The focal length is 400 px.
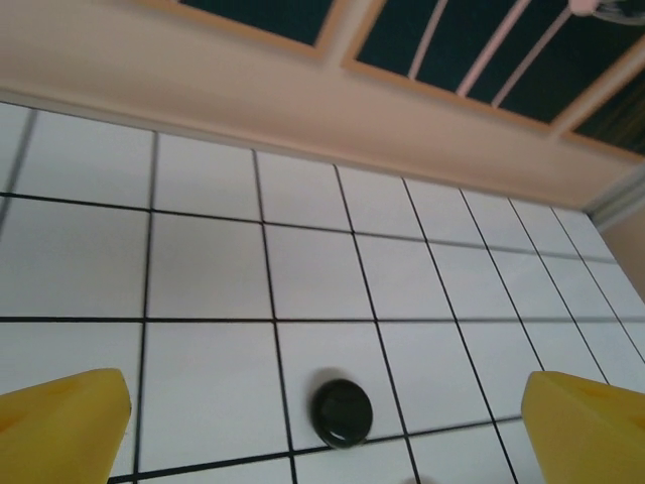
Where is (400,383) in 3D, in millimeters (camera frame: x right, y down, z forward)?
(70, 121, 346)

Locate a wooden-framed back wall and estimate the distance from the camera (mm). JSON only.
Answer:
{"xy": [302, 111], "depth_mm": 444}

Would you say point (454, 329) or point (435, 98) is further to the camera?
point (435, 98)

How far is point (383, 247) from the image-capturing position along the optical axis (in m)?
0.43

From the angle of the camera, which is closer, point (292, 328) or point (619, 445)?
point (619, 445)

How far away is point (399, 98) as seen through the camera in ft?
1.48

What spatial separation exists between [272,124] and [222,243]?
17.0 centimetres

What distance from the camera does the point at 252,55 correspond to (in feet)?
1.25

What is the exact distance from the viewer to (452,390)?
36.4 centimetres

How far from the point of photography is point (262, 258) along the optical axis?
0.36 metres

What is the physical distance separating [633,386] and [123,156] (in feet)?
2.04

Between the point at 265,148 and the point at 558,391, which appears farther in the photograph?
the point at 265,148

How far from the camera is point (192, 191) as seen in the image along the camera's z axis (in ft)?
1.21

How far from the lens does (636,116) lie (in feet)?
1.80

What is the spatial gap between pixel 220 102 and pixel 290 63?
0.09 m

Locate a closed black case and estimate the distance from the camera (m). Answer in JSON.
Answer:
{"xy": [342, 410], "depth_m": 0.291}

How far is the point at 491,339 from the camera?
422mm

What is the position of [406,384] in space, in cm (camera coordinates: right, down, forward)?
(7.5, 12.3, 34.8)

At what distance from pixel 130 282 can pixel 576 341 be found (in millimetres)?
498
